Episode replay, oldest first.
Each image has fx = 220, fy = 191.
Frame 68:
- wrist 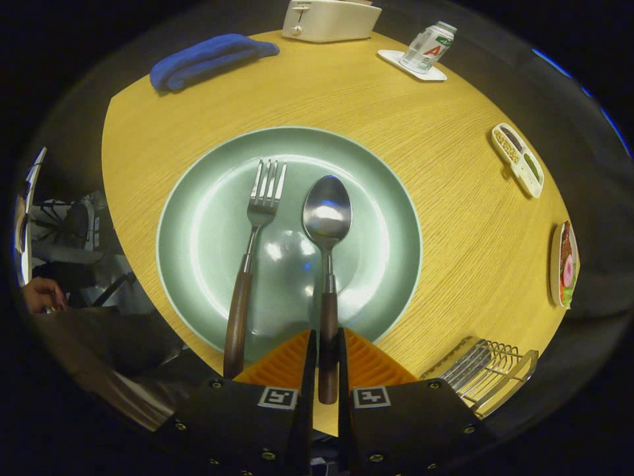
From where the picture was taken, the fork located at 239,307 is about 13.1 cm away.
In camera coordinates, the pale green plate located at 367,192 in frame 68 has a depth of 18.3 cm.
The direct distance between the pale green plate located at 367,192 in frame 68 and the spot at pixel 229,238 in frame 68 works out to 12.4 cm.
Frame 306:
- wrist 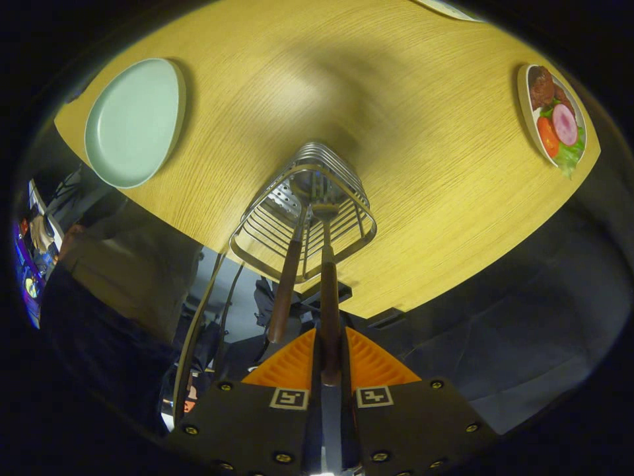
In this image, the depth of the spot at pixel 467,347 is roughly 45.5 cm.
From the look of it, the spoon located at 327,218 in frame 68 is 17.2 cm from the camera.
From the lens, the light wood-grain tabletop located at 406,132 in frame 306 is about 18.3 cm away.
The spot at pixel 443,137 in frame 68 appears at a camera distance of 22.5 cm.
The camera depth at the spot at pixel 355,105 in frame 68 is 21.9 cm.
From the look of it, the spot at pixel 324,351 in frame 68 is 12.4 cm from the camera.
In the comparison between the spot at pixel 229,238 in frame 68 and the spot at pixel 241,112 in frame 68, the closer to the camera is the spot at pixel 229,238 in frame 68.
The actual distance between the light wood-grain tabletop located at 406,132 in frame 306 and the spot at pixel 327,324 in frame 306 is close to 21.3 cm.
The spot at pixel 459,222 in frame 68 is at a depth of 20.3 cm.
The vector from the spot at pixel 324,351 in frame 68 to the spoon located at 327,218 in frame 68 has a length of 11.4 cm.
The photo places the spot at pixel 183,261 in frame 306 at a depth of 44.5 cm.
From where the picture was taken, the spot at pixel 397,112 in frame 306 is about 17.0 cm away.
